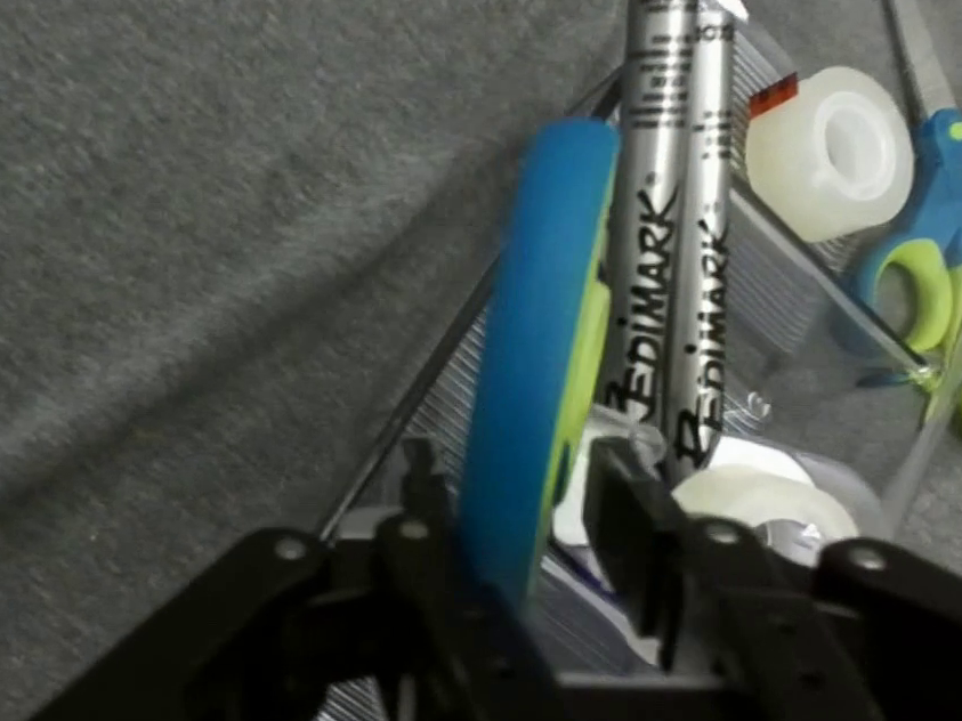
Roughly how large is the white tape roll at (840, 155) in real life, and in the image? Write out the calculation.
Real span ≈ 5.2 cm
Edge pixels: (788, 100), (886, 221)
Apparent span = √((886 − 788)² + (221 − 100)²) = 156 px
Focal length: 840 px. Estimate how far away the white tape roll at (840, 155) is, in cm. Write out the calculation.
Distance = focal length × real span / apparent span = 840 × 5.2 / 156 = 28.0 cm
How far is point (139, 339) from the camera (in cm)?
20.1
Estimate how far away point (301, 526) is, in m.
0.211
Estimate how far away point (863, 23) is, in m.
0.306
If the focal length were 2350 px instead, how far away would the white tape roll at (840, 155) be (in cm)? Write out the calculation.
Distance = focal length × real span / apparent span = 2350 × 5.2 / 156 = 78.3 cm
